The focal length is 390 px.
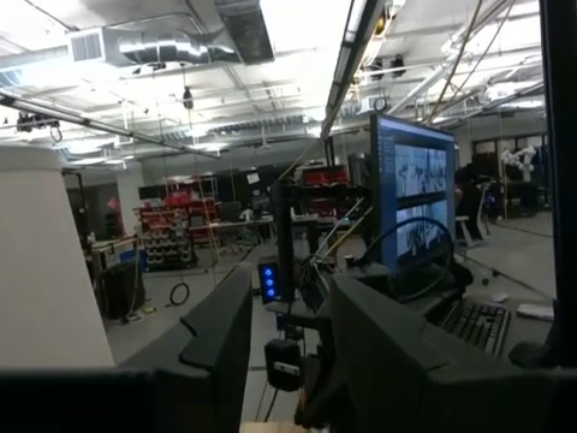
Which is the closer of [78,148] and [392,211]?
[392,211]

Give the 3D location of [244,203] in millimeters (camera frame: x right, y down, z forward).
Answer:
(-680, -192, 5908)

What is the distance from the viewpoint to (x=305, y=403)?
0.41 m

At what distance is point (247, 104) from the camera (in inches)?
219.29

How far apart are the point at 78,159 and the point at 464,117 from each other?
5446 mm

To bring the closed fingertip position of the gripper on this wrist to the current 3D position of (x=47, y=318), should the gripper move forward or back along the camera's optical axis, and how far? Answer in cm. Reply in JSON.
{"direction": "forward", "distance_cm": 11.1}

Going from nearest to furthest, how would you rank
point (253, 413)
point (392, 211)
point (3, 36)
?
point (392, 211) < point (253, 413) < point (3, 36)

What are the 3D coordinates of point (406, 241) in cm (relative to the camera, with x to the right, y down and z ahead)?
(32.0, 6.7, 109.1)

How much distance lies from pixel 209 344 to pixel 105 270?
15.935 ft

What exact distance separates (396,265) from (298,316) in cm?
35.1

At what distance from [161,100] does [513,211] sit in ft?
16.91

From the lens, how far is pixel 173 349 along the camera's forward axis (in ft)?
0.20

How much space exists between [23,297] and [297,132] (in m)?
5.77

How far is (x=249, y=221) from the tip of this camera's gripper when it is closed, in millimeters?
5859

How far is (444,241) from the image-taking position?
1.36m

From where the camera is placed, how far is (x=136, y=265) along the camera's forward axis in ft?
15.33

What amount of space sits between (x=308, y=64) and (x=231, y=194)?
217.8 cm

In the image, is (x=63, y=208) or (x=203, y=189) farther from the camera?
(x=203, y=189)

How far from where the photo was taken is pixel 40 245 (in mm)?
230

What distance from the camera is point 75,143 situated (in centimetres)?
530.1

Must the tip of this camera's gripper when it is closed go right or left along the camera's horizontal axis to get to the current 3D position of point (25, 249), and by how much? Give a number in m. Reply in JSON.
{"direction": "left", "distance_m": 0.159}

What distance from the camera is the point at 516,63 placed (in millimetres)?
5172

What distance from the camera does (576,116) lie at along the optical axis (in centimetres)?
60.0

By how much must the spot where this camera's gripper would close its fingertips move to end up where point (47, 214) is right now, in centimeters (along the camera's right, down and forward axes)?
(-16.0, -2.1, 13.4)

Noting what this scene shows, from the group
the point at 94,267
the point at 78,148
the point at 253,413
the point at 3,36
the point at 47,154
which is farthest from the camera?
the point at 78,148

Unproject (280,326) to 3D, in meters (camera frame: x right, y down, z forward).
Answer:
(-0.029, 0.366, 1.294)

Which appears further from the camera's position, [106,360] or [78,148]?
[78,148]
